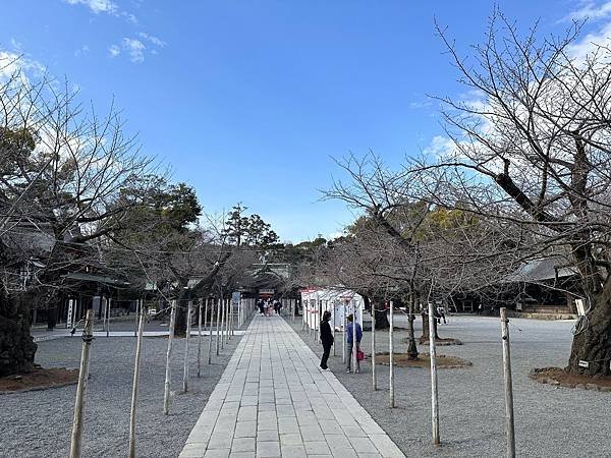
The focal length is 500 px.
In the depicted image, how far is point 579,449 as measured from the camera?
19.3 ft

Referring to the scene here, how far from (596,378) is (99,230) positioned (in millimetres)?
10844

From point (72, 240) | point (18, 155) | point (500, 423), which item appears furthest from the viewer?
point (72, 240)

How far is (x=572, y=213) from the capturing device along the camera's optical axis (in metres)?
6.03

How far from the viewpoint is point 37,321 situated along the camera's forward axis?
29531 mm

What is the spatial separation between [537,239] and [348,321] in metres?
6.88

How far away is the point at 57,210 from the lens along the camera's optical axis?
9.51 meters

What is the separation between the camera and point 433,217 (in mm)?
17750

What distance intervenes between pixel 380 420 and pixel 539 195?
12.6 feet

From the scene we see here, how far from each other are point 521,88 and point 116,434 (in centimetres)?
644

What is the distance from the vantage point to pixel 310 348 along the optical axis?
18359mm

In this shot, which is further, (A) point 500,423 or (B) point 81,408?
(A) point 500,423

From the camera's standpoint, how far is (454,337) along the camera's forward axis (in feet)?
78.6

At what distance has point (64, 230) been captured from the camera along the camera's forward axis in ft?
29.9

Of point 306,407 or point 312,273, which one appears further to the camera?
point 312,273

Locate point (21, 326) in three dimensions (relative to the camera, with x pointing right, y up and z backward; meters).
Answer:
(-5.91, -2.03, -10.44)

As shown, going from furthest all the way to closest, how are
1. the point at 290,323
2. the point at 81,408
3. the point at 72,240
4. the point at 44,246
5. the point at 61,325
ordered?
the point at 290,323 > the point at 61,325 > the point at 44,246 > the point at 72,240 > the point at 81,408

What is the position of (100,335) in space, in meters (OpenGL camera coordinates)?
(-10.00, -5.19, -24.44)

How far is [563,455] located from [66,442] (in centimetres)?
586

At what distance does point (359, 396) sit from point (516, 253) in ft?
13.5

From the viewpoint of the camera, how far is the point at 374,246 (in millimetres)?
15523

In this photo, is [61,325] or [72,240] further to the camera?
[61,325]

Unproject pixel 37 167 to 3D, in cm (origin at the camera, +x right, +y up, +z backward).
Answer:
(-468, 107, -873)
